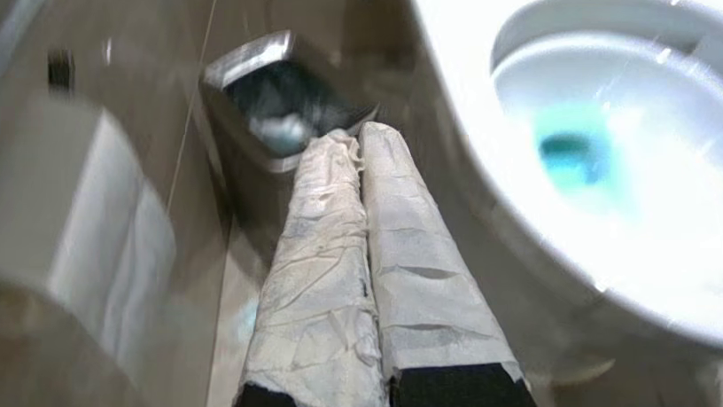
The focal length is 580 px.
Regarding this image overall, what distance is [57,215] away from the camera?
0.251 metres

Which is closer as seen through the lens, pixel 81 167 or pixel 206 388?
pixel 81 167

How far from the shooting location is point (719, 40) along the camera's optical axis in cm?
65.6

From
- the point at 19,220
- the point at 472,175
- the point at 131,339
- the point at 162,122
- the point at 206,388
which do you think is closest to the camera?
the point at 19,220

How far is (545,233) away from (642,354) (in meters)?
0.121

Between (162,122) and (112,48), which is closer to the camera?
(112,48)

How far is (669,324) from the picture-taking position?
1.398ft

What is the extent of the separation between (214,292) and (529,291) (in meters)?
0.499

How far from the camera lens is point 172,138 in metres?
0.670

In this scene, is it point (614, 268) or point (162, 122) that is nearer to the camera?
point (614, 268)

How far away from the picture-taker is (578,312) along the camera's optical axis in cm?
47.9

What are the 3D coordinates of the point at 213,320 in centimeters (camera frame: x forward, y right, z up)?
(85.7, -22.4, -17.5)

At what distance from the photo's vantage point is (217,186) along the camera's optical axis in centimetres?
88.4

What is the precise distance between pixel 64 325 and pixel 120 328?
4.2 cm

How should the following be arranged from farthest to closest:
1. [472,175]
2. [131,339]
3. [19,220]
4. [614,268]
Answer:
[472,175]
[614,268]
[131,339]
[19,220]

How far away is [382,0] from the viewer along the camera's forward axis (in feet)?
3.711

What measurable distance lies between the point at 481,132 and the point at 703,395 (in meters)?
0.542

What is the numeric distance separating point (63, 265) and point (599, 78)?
0.662 m

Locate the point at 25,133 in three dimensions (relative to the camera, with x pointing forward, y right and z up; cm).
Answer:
(26.1, -16.2, 3.4)

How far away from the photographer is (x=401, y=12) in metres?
1.150

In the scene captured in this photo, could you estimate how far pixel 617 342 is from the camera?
0.492 meters

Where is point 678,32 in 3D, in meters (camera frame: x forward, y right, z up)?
(0.678, 0.354, 0.193)

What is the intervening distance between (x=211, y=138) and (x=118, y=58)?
339mm
